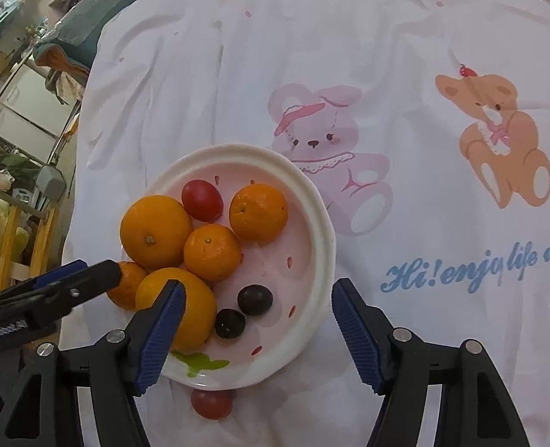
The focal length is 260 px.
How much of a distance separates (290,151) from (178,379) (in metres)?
0.203

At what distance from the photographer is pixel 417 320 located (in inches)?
5.49

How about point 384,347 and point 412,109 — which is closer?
point 384,347

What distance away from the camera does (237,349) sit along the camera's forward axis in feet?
0.589

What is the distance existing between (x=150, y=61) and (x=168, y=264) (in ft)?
1.090

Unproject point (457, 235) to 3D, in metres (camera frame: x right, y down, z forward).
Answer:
(0.119, 0.009, 0.142)

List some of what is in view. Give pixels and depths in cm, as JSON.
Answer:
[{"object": "red tomato", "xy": [201, 199], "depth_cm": 21.0}, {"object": "white bowl", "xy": [312, 196], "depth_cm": 18.0}, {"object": "biggest", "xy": [156, 231], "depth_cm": 18.7}, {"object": "cloth", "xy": [398, 38], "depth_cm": 20.4}]

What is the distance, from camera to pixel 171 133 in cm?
26.7

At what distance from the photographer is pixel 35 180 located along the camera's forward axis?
143.7cm

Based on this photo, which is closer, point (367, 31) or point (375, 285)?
point (375, 285)

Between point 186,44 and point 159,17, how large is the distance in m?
0.125

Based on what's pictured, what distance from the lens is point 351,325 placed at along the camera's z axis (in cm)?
9.1

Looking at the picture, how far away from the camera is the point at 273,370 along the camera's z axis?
5.83 inches

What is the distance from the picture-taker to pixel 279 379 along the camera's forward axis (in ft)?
0.534

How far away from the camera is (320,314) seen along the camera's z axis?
0.153 meters

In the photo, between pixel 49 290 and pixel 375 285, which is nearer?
pixel 49 290

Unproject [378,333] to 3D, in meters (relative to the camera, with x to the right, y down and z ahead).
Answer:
(0.035, 0.037, 0.079)

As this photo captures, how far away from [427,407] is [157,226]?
0.230 m
